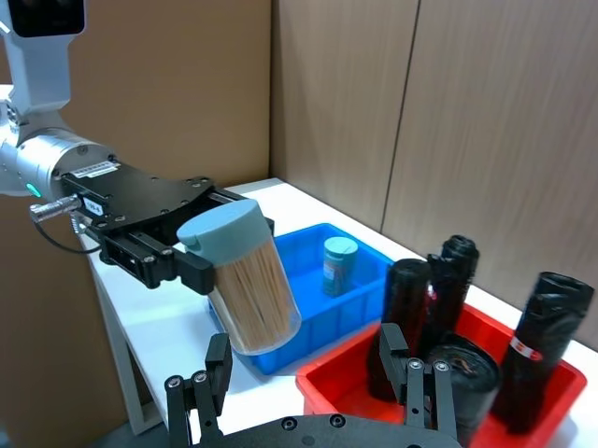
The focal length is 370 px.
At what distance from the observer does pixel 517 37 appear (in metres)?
0.475

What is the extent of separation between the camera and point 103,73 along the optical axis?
67.9 centimetres

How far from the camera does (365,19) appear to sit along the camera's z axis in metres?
0.649

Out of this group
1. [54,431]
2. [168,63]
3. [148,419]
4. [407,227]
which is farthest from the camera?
[148,419]

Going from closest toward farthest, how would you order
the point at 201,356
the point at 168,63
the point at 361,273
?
the point at 201,356 < the point at 361,273 < the point at 168,63

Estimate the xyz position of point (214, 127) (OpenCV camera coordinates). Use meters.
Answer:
(-0.194, -0.228, 0.862)

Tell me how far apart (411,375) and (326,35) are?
0.738 m

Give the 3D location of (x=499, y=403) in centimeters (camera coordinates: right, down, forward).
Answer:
(21.0, 18.6, 37.8)

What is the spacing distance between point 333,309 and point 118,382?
0.809 meters

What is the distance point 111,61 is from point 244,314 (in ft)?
2.208

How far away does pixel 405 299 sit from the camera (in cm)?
34.2

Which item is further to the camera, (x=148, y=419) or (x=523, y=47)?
(x=148, y=419)

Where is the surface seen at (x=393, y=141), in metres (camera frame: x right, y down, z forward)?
(0.176, -0.152, 0.671)

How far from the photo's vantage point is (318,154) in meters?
0.847

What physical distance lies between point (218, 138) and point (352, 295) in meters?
0.576

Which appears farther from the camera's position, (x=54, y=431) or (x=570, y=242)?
(x=54, y=431)

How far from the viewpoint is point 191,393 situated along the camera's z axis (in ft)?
0.452

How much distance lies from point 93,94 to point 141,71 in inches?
3.96

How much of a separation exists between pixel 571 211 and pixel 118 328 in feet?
2.986

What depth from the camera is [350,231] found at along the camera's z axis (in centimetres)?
76.0

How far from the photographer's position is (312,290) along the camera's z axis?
22.62 inches

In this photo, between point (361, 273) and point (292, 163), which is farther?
point (292, 163)

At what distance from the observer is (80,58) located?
2.129 ft
